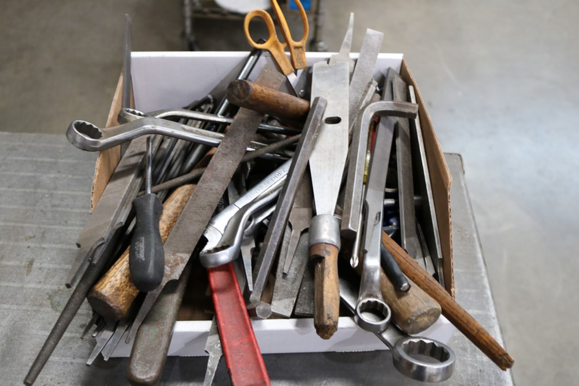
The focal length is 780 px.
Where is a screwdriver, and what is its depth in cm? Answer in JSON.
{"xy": [147, 234], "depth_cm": 82.7}
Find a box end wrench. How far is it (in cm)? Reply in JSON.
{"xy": [374, 223], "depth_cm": 89.2}
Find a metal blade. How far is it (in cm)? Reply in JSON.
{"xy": [425, 195], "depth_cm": 97.6}
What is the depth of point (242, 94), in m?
0.927
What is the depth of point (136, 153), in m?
0.962
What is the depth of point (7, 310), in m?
0.945
